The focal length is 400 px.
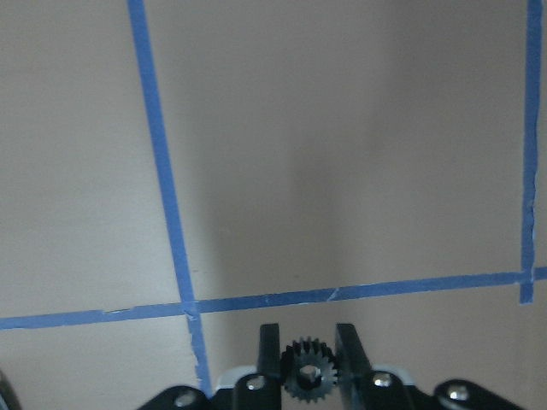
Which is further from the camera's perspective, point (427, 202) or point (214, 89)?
point (427, 202)

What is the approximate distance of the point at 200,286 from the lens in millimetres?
304

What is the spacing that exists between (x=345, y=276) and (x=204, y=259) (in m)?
0.108

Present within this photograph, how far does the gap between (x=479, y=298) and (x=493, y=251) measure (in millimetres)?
39

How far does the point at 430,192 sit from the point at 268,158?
120 mm

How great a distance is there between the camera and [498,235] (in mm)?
298

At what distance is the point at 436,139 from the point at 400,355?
0.570 ft

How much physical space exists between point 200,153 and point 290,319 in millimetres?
146

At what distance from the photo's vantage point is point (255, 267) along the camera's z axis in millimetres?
301

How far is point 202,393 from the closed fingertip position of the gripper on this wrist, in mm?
63

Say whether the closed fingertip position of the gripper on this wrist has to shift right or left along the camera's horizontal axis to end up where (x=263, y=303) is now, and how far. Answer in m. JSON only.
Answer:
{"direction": "left", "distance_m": 0.022}

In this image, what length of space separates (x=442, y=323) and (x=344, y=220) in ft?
0.386

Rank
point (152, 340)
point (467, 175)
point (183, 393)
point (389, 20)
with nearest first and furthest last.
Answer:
1. point (183, 393)
2. point (389, 20)
3. point (467, 175)
4. point (152, 340)

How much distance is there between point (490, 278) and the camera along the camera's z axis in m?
0.306

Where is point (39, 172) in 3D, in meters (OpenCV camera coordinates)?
(-0.168, -0.025, 0.281)

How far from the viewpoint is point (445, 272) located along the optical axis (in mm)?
305

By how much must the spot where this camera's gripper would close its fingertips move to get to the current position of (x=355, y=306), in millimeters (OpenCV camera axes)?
(50, 21, 150)

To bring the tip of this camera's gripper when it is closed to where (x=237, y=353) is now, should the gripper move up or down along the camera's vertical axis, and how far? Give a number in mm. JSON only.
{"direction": "down", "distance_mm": 60}

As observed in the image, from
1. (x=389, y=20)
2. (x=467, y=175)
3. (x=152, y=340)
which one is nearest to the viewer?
(x=389, y=20)

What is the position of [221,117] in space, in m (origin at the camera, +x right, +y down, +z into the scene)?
(-0.037, -0.062, 0.274)

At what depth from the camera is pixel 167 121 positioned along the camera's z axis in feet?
0.901

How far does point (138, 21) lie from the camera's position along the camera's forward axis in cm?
25.9

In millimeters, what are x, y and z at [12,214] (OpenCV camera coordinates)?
(-192, 6, 288)

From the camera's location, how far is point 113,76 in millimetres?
267

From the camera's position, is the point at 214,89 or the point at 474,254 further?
the point at 474,254

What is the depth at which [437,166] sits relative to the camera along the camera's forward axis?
0.285m
